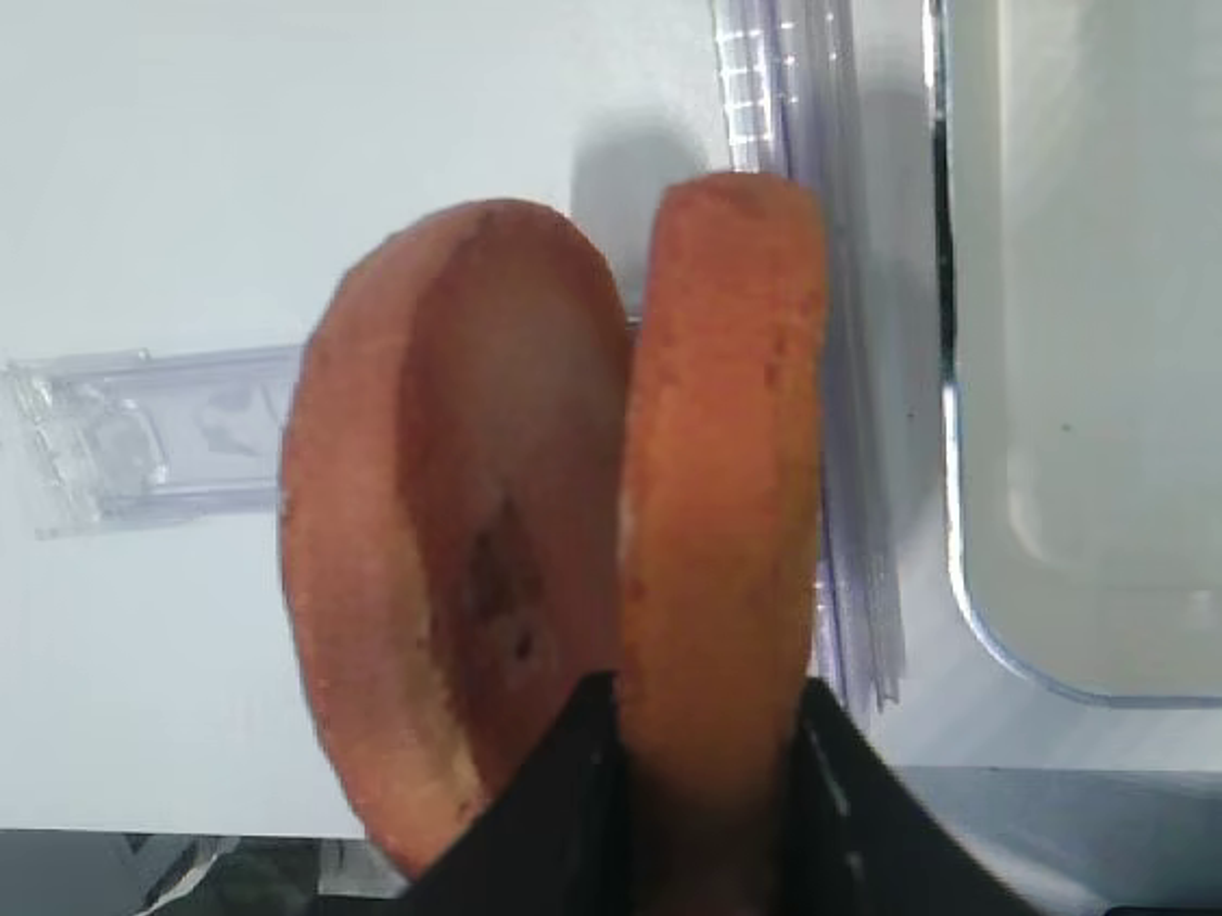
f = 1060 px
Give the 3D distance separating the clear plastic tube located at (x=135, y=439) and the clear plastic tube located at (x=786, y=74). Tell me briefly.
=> About 15.9 cm apart.
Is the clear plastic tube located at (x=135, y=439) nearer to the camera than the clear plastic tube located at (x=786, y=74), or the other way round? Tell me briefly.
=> The closer one is the clear plastic tube located at (x=786, y=74).
